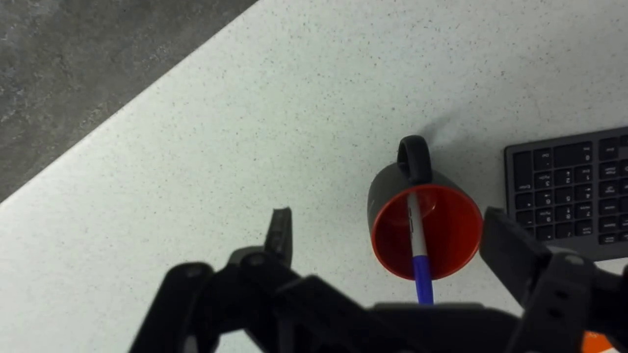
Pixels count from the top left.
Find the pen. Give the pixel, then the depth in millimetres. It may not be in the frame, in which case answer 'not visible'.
[417, 235], 325 mm
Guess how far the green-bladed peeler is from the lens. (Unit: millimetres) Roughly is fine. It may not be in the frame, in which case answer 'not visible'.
not visible
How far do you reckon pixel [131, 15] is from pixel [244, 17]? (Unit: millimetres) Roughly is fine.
1124
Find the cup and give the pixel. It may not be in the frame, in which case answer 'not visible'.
[453, 230]
